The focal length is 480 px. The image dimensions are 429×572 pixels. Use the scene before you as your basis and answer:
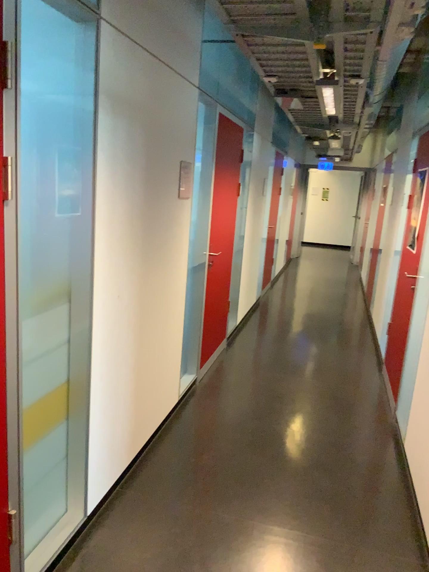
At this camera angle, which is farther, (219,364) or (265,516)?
(219,364)

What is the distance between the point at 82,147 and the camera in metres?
1.82

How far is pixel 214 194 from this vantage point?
391 centimetres

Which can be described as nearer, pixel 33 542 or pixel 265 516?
pixel 33 542

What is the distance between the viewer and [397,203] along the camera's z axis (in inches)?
176

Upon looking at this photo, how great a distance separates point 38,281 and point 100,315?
0.36 meters

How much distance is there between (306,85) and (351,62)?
717 mm

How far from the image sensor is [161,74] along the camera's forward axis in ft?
7.72

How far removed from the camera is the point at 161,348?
2.89m

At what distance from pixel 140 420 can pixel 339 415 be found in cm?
155

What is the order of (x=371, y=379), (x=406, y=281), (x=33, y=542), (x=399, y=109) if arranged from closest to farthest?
(x=33, y=542), (x=406, y=281), (x=371, y=379), (x=399, y=109)

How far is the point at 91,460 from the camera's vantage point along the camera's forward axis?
2.14m

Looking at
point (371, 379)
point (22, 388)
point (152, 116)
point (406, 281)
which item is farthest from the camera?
point (371, 379)

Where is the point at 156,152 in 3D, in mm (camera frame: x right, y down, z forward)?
(-293, -653, 2434)

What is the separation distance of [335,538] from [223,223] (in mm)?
2685

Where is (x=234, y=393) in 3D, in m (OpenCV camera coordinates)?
(0.16, 0.89, 3.73)

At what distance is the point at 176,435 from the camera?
3.04 metres

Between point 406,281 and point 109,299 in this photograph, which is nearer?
point 109,299

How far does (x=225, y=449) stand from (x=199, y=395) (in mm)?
771

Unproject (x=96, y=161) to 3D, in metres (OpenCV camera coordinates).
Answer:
(-0.46, -0.47, 1.86)

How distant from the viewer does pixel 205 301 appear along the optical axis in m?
3.98

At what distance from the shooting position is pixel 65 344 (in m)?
1.97

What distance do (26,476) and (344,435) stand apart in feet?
6.86
